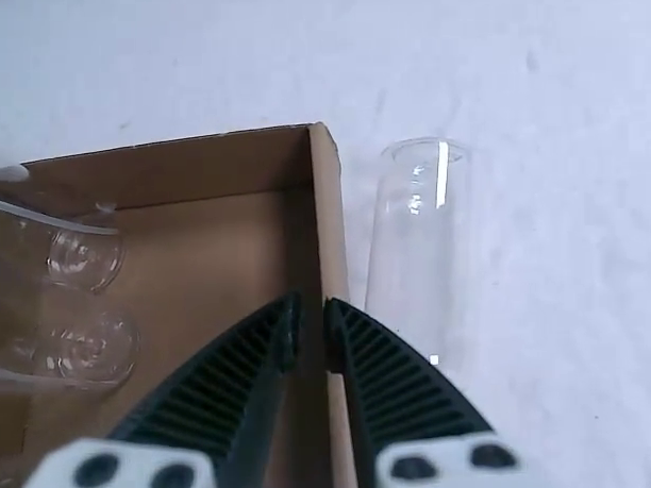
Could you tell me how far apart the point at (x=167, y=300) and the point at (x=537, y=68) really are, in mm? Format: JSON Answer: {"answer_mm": 215}
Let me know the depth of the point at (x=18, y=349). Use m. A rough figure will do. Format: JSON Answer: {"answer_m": 0.22}
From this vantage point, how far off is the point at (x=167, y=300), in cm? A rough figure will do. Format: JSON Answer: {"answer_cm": 22}
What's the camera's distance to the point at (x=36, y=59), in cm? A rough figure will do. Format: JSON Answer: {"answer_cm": 28}
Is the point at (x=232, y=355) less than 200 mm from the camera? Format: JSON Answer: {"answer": true}
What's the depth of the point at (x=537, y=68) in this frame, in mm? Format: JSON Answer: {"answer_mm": 243}
